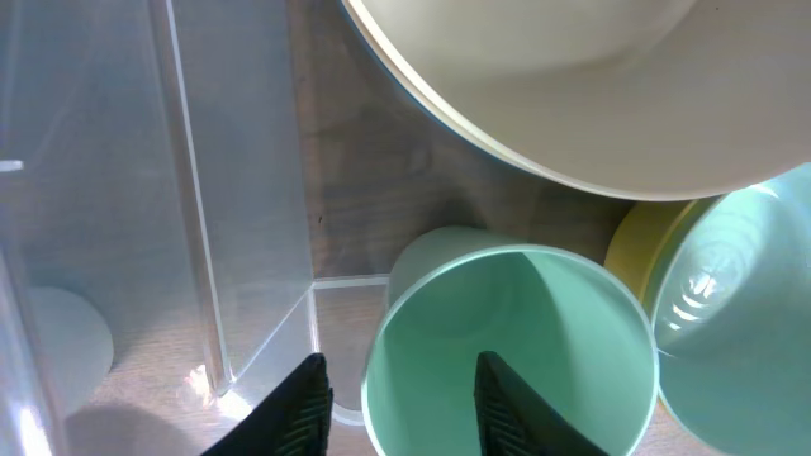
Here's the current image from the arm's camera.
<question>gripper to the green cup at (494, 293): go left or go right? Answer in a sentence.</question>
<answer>Measured against the claw, the green cup at (494, 293) lies right.</answer>
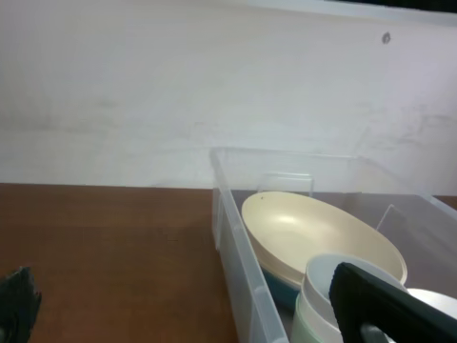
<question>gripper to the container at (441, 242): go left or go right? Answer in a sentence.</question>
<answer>Measured against the claw, the container at (441, 242) lies right.</answer>
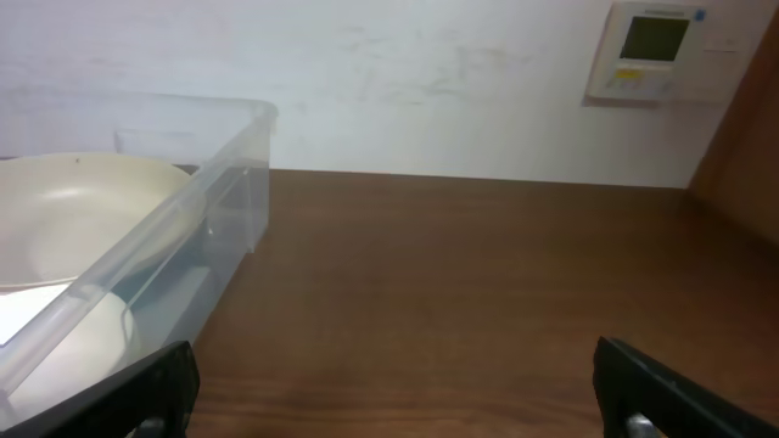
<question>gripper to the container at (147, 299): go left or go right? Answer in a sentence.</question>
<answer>Measured against the claw, the container at (147, 299) lies left.</answer>
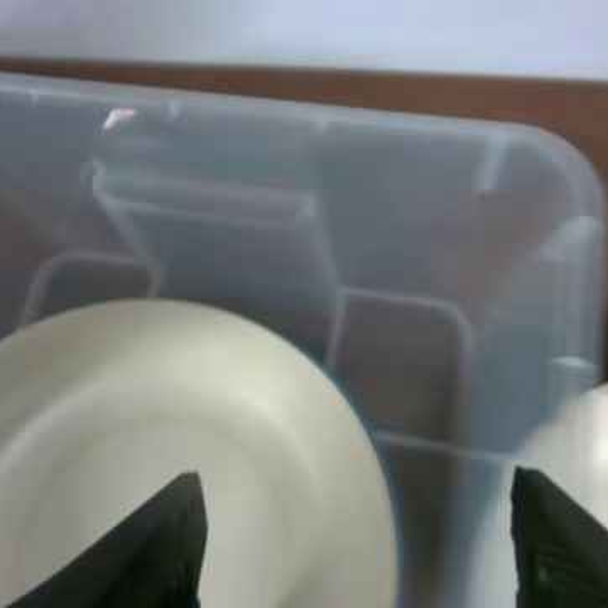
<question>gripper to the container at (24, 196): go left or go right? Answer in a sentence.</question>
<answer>Measured against the claw, the container at (24, 196) lies left.</answer>
